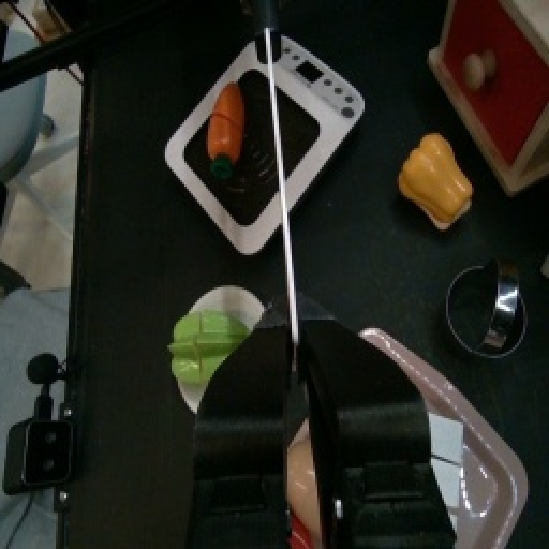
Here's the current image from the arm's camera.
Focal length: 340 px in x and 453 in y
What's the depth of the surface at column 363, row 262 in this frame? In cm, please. about 35.4 cm
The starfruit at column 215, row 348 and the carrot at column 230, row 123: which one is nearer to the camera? the starfruit
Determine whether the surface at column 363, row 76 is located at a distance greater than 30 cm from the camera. yes
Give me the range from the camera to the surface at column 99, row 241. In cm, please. about 42.9 cm
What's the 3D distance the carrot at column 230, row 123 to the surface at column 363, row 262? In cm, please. about 19.9 cm
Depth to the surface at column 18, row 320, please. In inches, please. about 19.3 in
